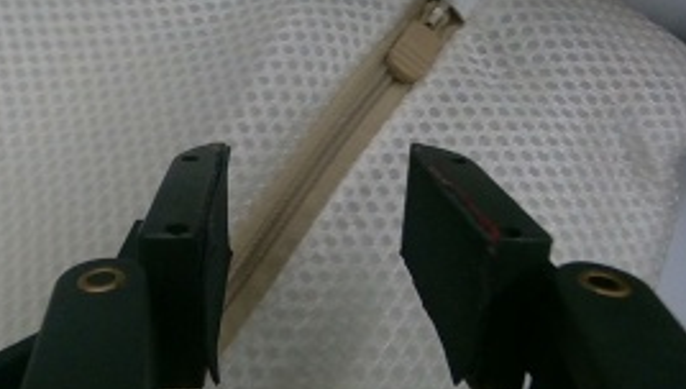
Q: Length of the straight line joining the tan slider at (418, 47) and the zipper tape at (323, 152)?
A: Roughly 4.4 centimetres
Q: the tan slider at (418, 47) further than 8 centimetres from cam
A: Yep
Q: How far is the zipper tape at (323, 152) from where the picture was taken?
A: Roughly 15.4 centimetres
